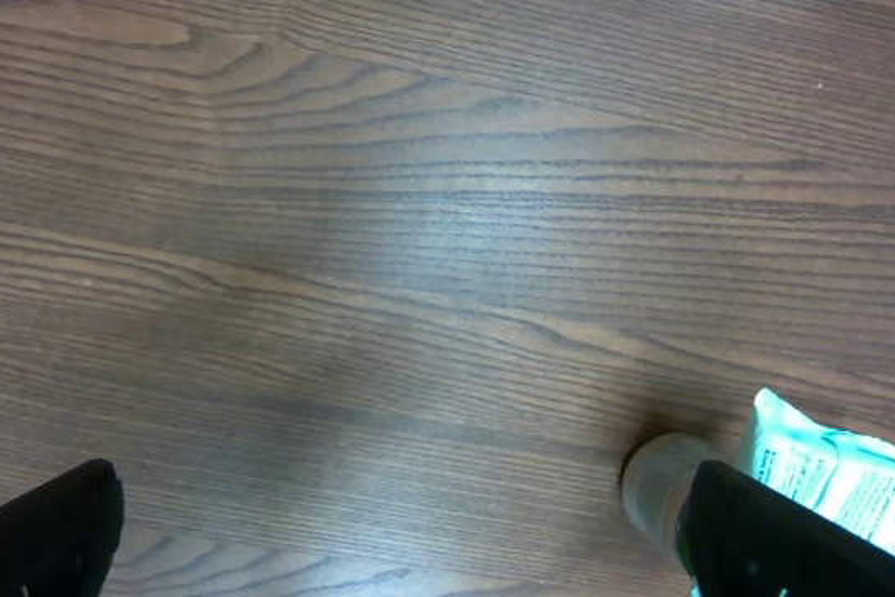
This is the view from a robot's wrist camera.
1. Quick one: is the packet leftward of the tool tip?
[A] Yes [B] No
B
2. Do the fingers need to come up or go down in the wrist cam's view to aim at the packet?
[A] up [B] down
B
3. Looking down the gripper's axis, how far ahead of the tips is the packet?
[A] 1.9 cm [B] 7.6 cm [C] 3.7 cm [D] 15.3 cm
D
